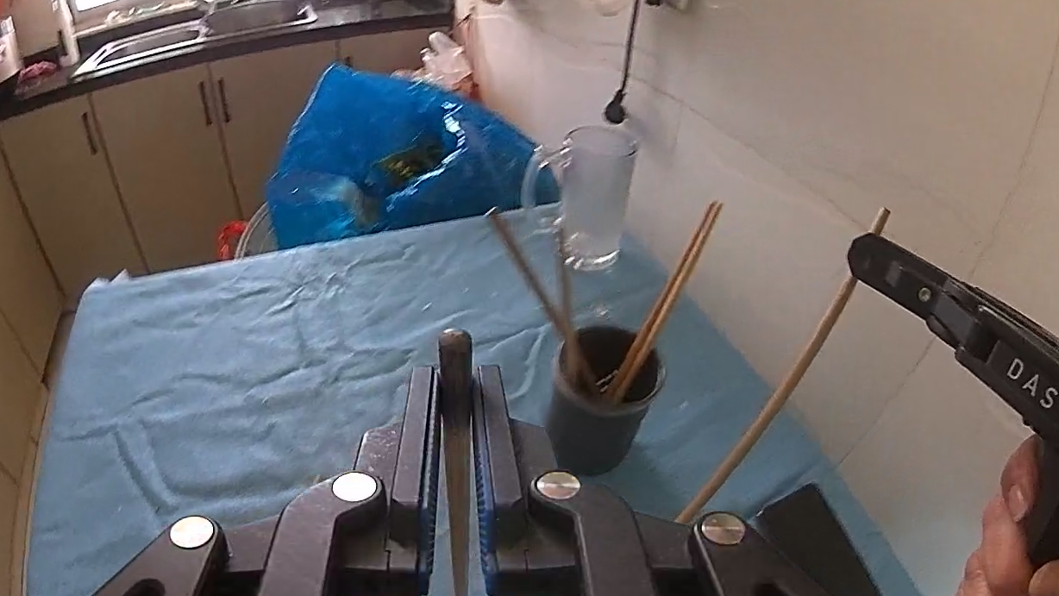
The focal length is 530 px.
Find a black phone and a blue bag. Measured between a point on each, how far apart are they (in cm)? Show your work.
Black phone: pixel (820, 566), depth ~ 28.5 cm
Blue bag: pixel (393, 160), depth ~ 92.1 cm
Difference across the image ~ 56.6 cm
Depth difference = 92.1 - 28.5 = 63.6 cm
Distance = sqrt(difference across the image**2 + depth difference**2) = sqrt(56.6**2 + 63.6**2) = 85.1 cm
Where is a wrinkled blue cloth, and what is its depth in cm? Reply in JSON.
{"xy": [255, 359], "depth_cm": 48.7}
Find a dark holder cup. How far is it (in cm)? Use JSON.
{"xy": [600, 410], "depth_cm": 33.9}
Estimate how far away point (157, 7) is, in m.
1.604
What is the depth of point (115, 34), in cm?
152.8
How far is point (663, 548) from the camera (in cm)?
6.6
